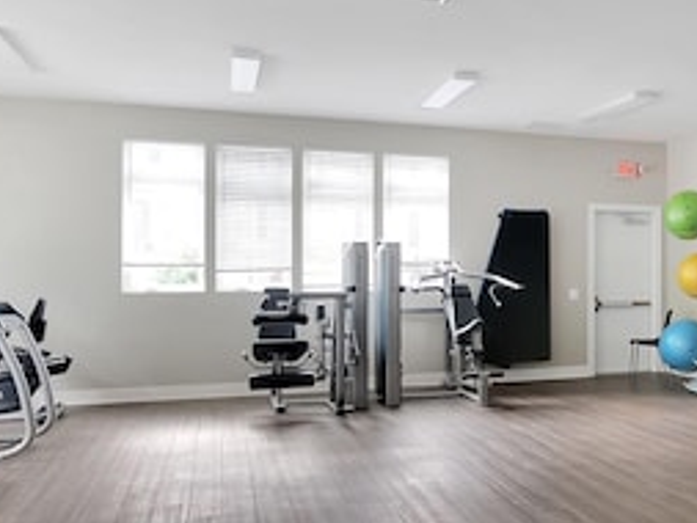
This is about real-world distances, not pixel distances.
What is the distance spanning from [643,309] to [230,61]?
219 inches

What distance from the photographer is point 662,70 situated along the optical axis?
5746 mm

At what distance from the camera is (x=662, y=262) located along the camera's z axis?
29.3 ft

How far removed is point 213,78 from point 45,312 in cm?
276

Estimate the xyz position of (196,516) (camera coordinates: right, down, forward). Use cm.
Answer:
(-72, 130, 422)

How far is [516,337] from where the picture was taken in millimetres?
8652

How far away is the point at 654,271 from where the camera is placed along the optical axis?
8.94 meters

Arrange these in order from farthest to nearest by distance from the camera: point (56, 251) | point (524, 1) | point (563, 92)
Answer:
point (56, 251) → point (563, 92) → point (524, 1)

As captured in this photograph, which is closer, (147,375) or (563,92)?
(563,92)

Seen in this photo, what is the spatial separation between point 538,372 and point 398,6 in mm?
5234

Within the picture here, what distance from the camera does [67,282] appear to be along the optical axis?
26.5 feet

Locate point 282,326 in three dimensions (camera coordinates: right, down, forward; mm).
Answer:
(-526, 599, 7456)

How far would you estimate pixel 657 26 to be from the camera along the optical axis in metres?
4.74

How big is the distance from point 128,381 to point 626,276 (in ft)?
18.1

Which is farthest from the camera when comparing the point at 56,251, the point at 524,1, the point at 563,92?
the point at 56,251

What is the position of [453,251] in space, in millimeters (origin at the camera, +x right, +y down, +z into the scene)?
(1207, -107, 8557)

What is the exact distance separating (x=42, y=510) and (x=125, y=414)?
3.01 metres

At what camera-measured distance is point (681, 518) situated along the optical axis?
140 inches

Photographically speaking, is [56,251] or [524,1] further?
[56,251]

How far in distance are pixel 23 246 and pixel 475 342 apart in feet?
14.0

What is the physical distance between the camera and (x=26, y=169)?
8034 mm

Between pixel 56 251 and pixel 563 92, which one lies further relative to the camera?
pixel 56 251

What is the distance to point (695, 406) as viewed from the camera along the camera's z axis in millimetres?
6642
